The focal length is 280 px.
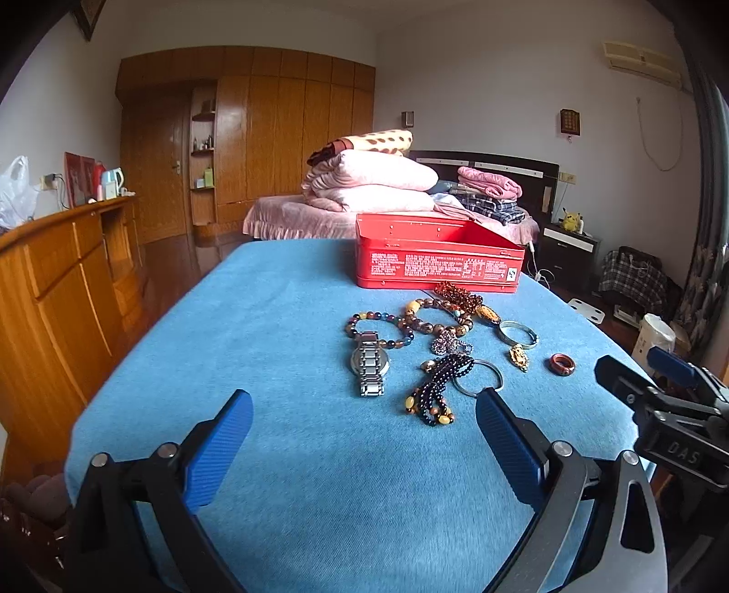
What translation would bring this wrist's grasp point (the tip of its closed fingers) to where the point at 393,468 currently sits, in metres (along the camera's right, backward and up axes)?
(0.017, -0.015, -0.058)

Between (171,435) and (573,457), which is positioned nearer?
(573,457)

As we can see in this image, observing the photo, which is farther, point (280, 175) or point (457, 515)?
point (280, 175)

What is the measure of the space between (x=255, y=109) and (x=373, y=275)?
359.1 centimetres

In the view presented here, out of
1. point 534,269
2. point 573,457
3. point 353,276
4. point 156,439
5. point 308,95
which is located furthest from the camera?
point 308,95

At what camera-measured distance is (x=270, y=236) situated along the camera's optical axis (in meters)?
1.88

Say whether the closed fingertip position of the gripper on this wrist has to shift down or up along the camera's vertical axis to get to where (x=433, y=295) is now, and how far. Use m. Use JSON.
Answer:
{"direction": "up", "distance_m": 0.055}

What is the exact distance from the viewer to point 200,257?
232.1 centimetres

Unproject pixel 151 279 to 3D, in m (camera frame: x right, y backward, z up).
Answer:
(-1.774, -1.821, 0.260)

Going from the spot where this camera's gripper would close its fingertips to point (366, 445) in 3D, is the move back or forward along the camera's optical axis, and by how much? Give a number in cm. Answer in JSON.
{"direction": "forward", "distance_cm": 3.0}

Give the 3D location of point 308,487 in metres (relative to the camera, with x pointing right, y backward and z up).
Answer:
(-0.031, -0.131, -0.098)

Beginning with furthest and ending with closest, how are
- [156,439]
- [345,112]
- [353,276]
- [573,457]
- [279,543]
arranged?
[345,112], [353,276], [156,439], [279,543], [573,457]

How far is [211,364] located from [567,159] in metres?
2.90

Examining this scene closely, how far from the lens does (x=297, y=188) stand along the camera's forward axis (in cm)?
344.7

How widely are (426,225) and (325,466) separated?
520 millimetres

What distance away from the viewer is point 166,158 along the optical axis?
2.60 metres

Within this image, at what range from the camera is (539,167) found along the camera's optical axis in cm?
200.2

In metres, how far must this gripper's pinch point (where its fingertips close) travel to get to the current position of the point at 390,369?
0.10

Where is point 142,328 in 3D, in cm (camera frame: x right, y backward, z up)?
(-122.9, -119.2, -9.9)

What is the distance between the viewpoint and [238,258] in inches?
18.84

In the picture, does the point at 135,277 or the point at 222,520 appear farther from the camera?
the point at 135,277

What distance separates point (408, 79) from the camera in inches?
110.54

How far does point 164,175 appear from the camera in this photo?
269.7 cm

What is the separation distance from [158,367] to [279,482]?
0.16 m

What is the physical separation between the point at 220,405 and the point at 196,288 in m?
0.25

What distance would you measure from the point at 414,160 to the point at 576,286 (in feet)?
8.18

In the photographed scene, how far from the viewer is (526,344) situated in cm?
25.5
